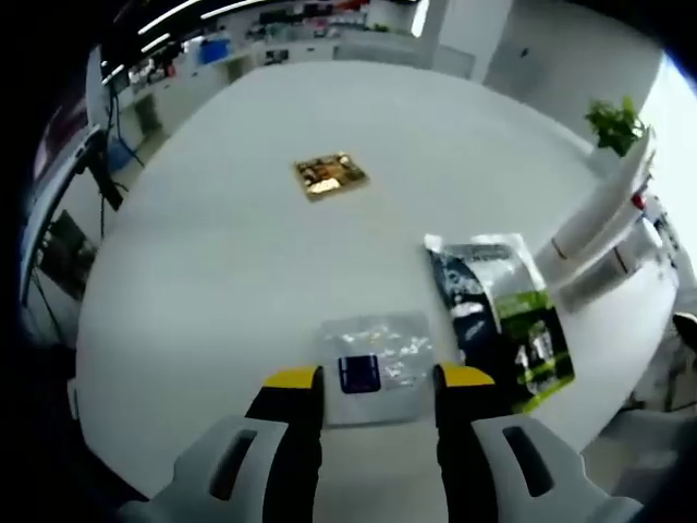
When the surface at (389, 132) and the surface at (256, 266) are compared by distance to the camera, the closer is the surface at (256, 266).
The nearer to the camera, of the surface at (282, 363) and the surface at (403, 265), is the surface at (282, 363).
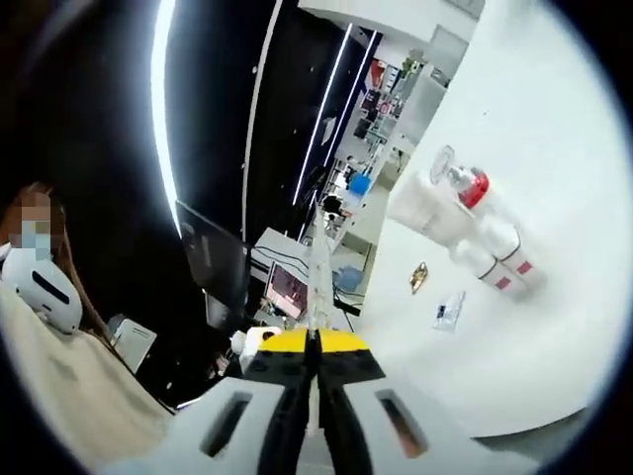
When the surface at (400, 141) and the surface at (358, 157) are compared by distance to the camera, the closer is the surface at (400, 141).
The nearer to the camera, of the surface at (210, 361) and the surface at (372, 276), is the surface at (372, 276).
